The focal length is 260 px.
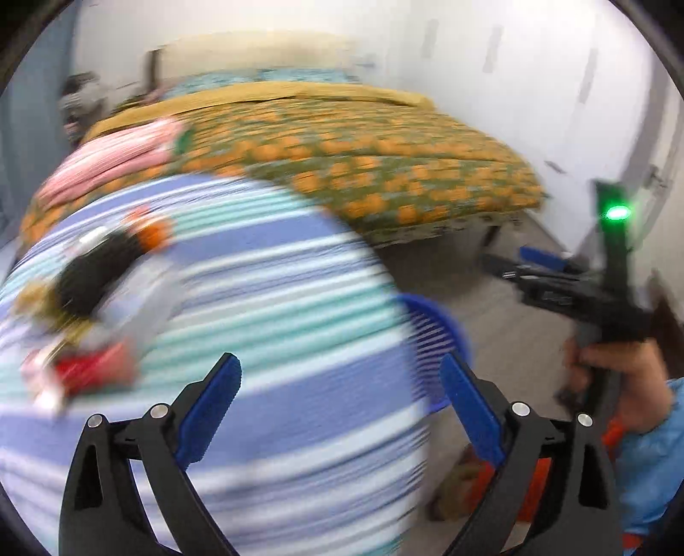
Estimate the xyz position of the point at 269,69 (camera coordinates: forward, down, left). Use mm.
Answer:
(1496, -1745, 572)

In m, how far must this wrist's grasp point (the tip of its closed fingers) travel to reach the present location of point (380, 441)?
0.084

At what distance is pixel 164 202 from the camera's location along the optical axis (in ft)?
1.058

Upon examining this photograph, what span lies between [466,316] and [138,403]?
3.067 ft

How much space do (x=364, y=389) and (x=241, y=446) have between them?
10.0cm

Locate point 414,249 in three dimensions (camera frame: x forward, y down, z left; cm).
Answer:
(104.6, -15.3, -30.3)

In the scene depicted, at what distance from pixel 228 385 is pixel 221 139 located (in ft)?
1.809

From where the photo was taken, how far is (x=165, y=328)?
0.193 metres

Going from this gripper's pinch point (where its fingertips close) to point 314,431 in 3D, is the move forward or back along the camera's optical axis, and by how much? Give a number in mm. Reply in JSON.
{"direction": "forward", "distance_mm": 30}

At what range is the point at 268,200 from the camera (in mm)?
346

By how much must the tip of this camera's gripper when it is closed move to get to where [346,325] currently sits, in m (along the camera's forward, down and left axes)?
(0.095, -0.001, -0.004)

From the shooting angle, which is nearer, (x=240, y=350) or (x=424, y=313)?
(x=240, y=350)

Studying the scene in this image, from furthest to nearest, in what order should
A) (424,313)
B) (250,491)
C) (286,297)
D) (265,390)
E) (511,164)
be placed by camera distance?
(511,164)
(424,313)
(286,297)
(265,390)
(250,491)

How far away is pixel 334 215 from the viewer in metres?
0.507

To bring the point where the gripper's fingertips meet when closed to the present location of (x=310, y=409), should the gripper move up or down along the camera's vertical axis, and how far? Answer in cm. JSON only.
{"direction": "down", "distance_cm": 5.2}

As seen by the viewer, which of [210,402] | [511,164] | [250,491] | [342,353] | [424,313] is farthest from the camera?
[511,164]

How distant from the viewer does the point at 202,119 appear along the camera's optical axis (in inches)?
23.35

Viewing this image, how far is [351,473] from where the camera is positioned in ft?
0.466

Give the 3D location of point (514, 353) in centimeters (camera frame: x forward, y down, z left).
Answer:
(77.8, 23.9, -62.8)

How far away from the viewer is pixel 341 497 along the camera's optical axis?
12.9cm

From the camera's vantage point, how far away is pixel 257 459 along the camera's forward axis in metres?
0.140

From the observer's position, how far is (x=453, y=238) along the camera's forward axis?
115.9 centimetres

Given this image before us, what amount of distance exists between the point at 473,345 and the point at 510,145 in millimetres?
1573

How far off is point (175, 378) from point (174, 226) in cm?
21.3

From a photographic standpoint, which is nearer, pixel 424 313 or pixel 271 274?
pixel 271 274

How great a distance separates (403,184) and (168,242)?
1.632 feet

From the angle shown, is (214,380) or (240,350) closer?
(214,380)
